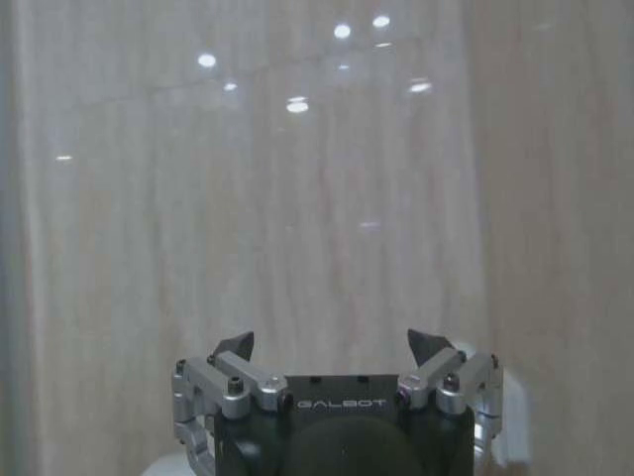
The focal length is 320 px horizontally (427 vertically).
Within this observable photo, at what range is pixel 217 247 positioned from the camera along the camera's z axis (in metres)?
0.731

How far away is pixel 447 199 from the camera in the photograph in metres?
0.660

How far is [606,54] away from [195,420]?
0.407 m

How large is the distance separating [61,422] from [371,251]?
81.3cm

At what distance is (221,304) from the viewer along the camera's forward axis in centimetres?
72.9

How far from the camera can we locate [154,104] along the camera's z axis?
75.5cm

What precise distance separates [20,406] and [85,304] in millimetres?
244

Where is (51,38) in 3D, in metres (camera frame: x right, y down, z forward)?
(-0.686, -0.388, 0.805)

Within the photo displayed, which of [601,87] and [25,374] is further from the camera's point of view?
[25,374]

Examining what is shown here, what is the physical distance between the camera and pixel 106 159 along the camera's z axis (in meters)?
0.773

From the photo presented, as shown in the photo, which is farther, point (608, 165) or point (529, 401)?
point (529, 401)

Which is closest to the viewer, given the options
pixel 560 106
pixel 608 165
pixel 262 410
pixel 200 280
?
pixel 262 410

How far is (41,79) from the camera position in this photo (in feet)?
2.655

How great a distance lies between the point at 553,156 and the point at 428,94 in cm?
32.0

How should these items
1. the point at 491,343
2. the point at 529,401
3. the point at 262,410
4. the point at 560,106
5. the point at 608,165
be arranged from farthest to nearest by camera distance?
1. the point at 491,343
2. the point at 529,401
3. the point at 560,106
4. the point at 608,165
5. the point at 262,410

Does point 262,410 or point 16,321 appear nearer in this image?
point 262,410

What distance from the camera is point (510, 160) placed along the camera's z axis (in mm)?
502

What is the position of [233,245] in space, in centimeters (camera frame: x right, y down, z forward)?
(-20.1, 0.2, 72.6)

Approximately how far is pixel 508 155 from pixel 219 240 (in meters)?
0.581

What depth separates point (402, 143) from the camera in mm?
674

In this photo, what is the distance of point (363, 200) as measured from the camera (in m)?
0.685

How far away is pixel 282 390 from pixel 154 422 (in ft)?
2.528

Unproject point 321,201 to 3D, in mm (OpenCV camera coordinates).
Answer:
(-3, -68, 698)
